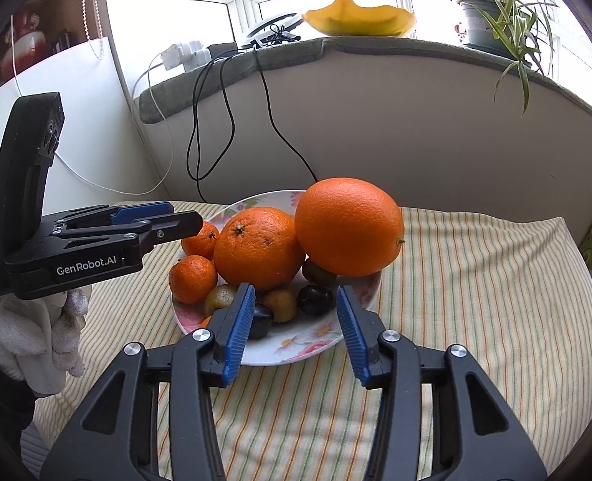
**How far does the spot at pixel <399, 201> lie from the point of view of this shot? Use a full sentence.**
Seen from the camera, the spot at pixel <399, 201> lies at a depth of 40.0 centimetres.

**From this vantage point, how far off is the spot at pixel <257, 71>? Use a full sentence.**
The z-distance from the camera to the spot at pixel <257, 71> is 29.2 centimetres.

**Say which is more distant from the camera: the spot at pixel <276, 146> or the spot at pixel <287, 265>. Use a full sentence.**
From the camera's viewpoint, the farther of the spot at pixel <276, 146> and the spot at pixel <287, 265> is the spot at pixel <276, 146>.

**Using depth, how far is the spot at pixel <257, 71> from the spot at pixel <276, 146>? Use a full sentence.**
The spot at pixel <257, 71> and the spot at pixel <276, 146> are 13.7 centimetres apart.

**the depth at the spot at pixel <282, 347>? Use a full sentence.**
From the lens, the spot at pixel <282, 347> is about 13.9 centimetres away.

